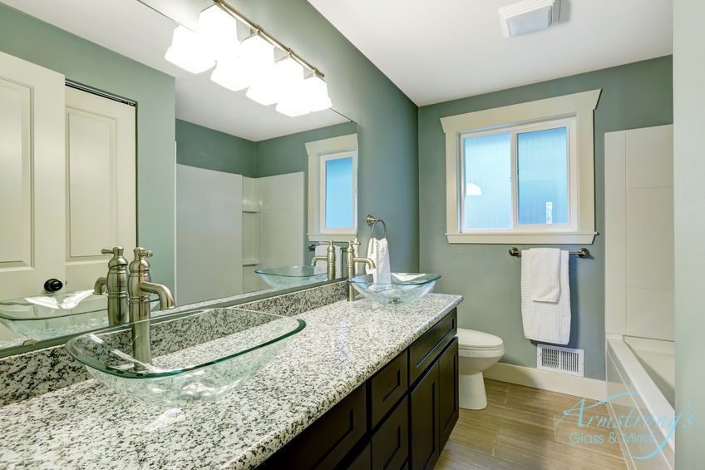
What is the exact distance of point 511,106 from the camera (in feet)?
8.65

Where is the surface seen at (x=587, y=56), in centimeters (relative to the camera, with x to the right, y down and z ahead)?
(154, -117, 221)

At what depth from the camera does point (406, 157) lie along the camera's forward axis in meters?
2.80

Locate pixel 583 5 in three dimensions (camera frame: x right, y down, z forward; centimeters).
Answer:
(118, -118, 172)

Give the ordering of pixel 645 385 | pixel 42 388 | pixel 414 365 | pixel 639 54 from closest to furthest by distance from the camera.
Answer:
1. pixel 42 388
2. pixel 414 365
3. pixel 645 385
4. pixel 639 54

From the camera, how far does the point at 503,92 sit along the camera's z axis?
8.80 ft

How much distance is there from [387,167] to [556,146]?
131 centimetres

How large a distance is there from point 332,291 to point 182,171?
967 mm

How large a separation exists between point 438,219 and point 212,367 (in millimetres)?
2565

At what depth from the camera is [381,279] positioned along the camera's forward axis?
2160 millimetres

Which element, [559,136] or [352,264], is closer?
[352,264]

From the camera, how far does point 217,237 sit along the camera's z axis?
1.24m

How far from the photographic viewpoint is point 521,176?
2.68 m

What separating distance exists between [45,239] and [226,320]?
1.65 ft

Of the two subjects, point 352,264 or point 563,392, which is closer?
point 352,264

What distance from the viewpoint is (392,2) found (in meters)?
1.72

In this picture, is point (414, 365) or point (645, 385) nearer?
point (414, 365)

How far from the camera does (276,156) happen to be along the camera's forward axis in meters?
1.45

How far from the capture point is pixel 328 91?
1877mm

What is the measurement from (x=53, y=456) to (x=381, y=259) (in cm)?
179

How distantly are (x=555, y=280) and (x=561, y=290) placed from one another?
0.28 feet

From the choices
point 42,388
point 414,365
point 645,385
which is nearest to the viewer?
point 42,388

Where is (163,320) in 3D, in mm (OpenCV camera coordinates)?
(-535, 242, 952)
